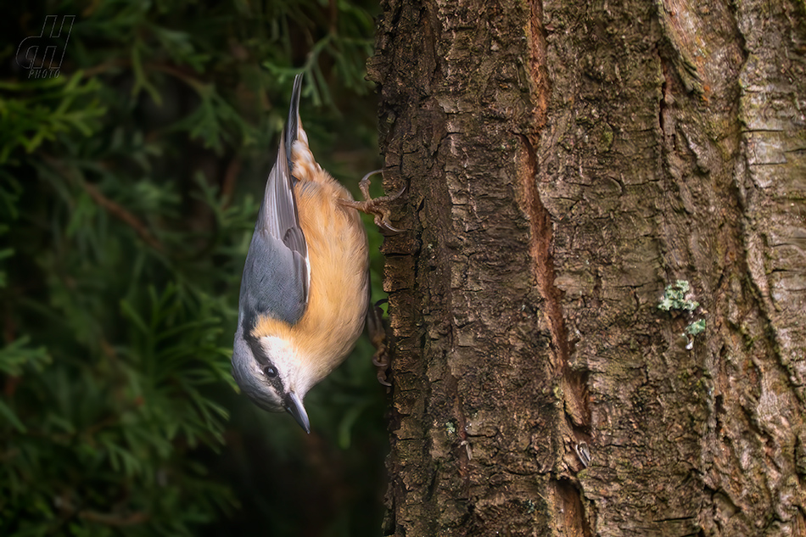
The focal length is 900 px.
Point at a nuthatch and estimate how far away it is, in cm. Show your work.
Pixel: (301, 278)
Opposite edges: (281, 411), (301, 75)
Size in pixels = √((301 − 281)² + (411 − 75)²) = 337 px
True size ≈ 12.2 cm
Depth = focal length × true size / size in pixels = 900 × 12.2 / 337 = 32.6 cm
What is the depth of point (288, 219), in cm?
33.8
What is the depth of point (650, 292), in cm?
22.2
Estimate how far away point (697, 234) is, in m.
0.222
